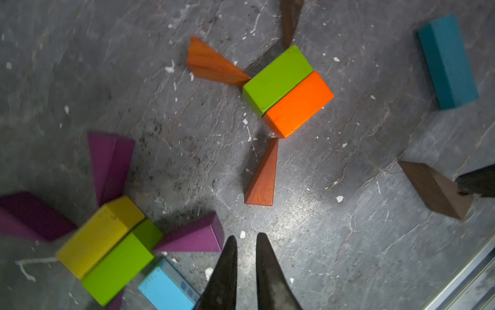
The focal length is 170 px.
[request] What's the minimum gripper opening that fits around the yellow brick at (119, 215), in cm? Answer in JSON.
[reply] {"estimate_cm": 3.0}
